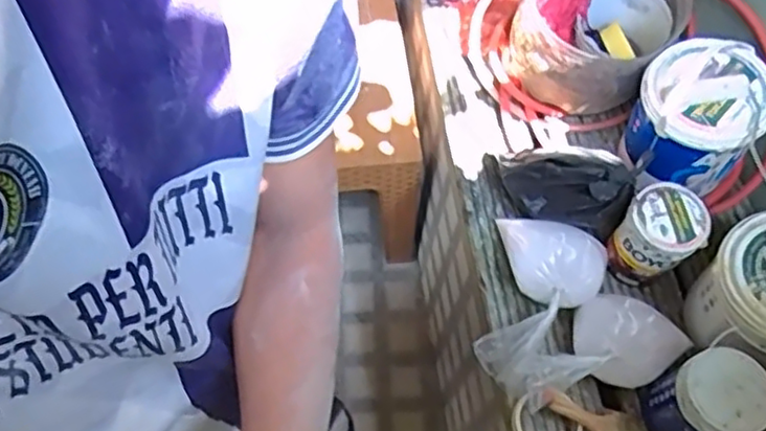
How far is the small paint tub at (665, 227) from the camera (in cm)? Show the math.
Endpoints: (609, 266), (704, 204)
True size ≈ 16.9 cm
Size in the image = √((704 − 609)² + (266 − 204)²) = 113 px
Focal length ≈ 680 px
Distance = focal length × true size ÷ size in the image = 680 × 16.9 ÷ 113 = 101.7 cm
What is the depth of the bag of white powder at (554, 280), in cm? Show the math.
Endpoints: (520, 219), (520, 396)
True size ≈ 25.8 cm
Size in the image = 396 − 219 = 177 px
Distance = focal length × true size ÷ size in the image = 680 × 25.8 ÷ 177 = 99.1 cm
